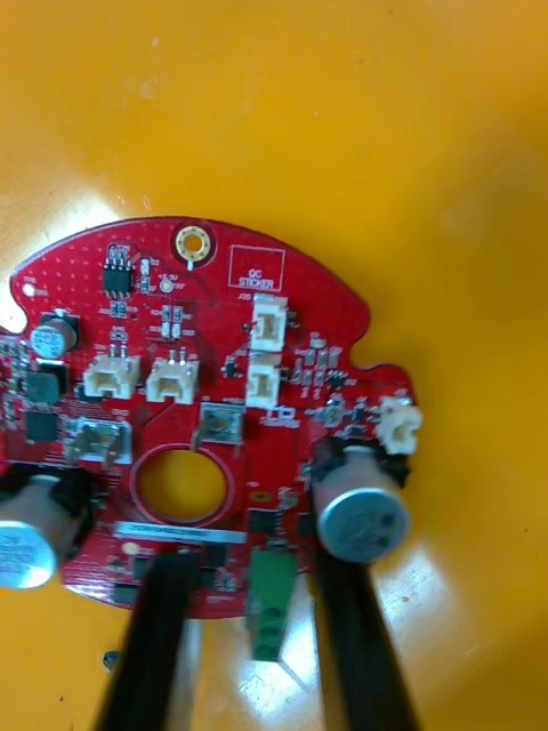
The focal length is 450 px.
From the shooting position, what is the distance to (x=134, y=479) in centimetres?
9.3

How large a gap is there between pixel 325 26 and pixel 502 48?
0.114 feet

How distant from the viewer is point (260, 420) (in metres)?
0.088

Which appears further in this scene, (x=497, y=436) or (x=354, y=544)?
(x=497, y=436)

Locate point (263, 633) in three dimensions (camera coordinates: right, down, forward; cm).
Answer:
(0.0, 5.6, 8.9)

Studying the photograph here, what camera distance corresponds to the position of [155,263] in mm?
79

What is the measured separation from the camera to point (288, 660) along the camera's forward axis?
4.33 inches

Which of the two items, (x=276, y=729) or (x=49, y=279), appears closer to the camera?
(x=49, y=279)

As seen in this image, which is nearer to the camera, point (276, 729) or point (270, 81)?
point (270, 81)

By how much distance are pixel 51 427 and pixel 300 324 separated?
5.3cm

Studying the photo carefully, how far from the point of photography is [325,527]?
0.078 metres

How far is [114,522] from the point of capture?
0.319 ft

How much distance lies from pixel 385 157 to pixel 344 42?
0.075 ft

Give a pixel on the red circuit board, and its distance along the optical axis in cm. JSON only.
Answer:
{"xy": [217, 343], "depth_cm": 8.3}

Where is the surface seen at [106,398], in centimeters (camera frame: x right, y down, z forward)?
(-3.0, 0.8, 8.7)

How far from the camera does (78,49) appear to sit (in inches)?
3.41

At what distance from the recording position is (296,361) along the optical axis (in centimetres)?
8.4

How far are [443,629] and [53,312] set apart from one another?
115mm
